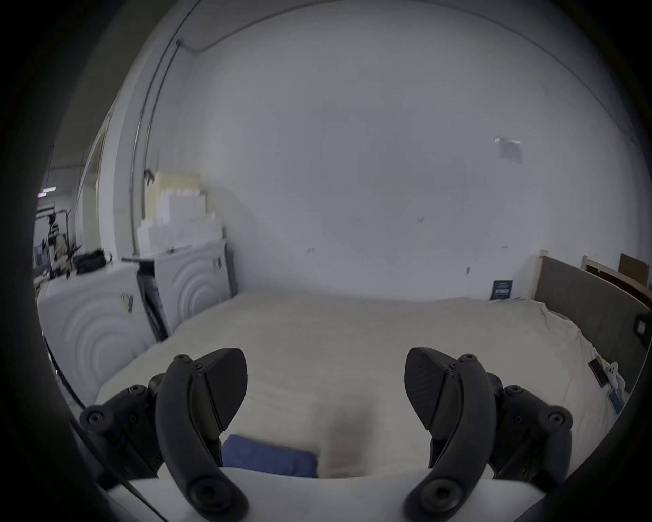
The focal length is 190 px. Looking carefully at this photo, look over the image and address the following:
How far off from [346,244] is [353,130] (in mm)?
684

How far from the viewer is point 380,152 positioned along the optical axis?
0.943 metres

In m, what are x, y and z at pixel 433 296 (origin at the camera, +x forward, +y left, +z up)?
(1.043, -0.649, -0.210)

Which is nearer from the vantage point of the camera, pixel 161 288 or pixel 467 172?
pixel 161 288

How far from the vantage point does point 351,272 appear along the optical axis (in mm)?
1148

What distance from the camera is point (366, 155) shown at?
3.173ft

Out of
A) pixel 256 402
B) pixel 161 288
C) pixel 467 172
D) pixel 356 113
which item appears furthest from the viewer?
pixel 356 113

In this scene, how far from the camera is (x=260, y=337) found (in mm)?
710

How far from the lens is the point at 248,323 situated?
807mm

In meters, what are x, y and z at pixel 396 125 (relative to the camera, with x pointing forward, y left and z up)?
(0.875, -0.400, 0.775)

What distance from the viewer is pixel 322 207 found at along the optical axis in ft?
3.630

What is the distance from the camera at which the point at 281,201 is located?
116.4 centimetres

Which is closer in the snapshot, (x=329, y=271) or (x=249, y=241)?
(x=329, y=271)

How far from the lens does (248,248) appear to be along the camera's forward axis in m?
1.308

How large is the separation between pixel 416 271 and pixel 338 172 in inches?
28.76

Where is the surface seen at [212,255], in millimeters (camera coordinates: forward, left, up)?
(1087, 725, 38)

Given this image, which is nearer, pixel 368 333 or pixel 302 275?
pixel 368 333

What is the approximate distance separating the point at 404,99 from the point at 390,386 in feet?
4.590

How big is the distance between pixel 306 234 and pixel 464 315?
1.004 metres

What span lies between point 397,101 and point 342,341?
131.0 cm

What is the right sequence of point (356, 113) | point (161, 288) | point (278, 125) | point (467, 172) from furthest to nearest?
1. point (278, 125)
2. point (356, 113)
3. point (467, 172)
4. point (161, 288)

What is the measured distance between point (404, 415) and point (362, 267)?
0.844 m

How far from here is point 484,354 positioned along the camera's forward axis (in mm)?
495
